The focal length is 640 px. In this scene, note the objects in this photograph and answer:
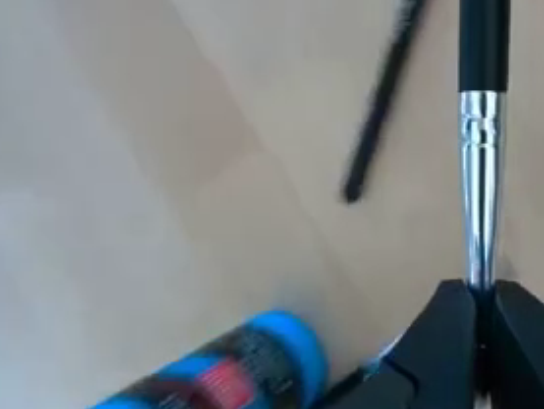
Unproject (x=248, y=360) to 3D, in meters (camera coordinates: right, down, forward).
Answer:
(-0.006, 0.045, 0.188)

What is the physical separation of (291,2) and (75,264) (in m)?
0.143

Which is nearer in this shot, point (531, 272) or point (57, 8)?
point (531, 272)

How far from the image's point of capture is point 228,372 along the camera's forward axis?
7.13 inches

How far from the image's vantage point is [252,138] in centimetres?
20.8

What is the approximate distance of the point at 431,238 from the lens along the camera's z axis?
17.6 centimetres

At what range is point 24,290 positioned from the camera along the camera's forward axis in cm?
29.7

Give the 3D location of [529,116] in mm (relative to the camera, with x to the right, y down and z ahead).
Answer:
(65, -22, 153)

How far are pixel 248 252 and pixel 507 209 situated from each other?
3.57 inches

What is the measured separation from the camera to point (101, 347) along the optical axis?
27.4cm

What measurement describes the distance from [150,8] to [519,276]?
0.148 metres

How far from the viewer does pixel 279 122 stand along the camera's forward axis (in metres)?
0.200

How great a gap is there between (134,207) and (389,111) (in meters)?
0.110

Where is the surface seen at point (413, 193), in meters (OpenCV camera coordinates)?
(0.040, -0.003, 0.177)

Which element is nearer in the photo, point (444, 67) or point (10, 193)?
point (444, 67)

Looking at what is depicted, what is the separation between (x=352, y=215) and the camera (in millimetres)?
191

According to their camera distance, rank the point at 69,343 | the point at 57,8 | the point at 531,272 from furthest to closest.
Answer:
the point at 69,343
the point at 57,8
the point at 531,272

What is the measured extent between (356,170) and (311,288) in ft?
0.143

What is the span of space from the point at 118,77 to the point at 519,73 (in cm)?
14.3

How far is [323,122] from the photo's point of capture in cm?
19.1

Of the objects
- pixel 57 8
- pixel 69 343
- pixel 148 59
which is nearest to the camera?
pixel 148 59

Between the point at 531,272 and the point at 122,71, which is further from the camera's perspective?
the point at 122,71

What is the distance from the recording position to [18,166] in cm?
28.1
